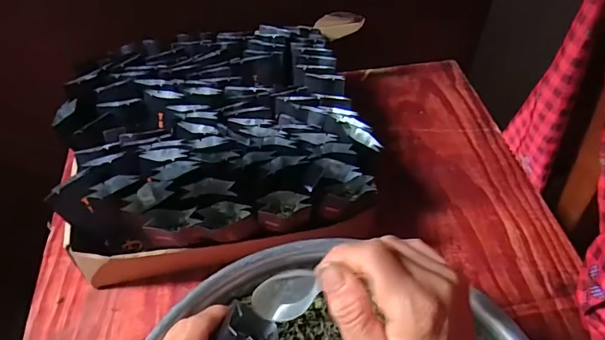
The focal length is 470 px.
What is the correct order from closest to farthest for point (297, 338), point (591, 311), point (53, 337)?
point (591, 311) < point (297, 338) < point (53, 337)

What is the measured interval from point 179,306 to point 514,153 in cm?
47.9

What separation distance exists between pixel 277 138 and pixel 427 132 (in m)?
0.262

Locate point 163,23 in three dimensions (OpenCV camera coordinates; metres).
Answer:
(-0.234, -0.248, 0.795)

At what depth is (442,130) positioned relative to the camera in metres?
0.662

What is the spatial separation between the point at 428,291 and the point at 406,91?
516 millimetres

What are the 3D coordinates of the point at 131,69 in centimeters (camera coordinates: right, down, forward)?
(-21.4, -12.6, 59.3)

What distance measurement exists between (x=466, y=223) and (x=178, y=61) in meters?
0.415

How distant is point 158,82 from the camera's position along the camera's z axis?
22.53 inches

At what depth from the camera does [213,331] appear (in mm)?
335

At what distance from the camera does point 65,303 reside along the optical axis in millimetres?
517

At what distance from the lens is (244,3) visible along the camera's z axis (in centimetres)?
82.0

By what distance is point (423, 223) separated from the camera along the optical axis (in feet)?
1.853

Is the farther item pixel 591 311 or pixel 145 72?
pixel 145 72

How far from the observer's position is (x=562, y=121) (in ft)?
1.681

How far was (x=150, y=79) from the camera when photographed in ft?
1.880

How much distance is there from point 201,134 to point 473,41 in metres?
0.503

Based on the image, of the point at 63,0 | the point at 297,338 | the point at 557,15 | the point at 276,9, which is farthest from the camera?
the point at 276,9

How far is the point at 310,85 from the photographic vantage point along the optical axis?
0.581 meters

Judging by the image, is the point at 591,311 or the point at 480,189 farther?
the point at 480,189

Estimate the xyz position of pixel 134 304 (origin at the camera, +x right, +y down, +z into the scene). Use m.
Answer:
(-0.180, 0.145, 0.514)

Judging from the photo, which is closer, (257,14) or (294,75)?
(294,75)

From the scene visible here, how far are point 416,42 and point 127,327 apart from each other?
62.1 centimetres
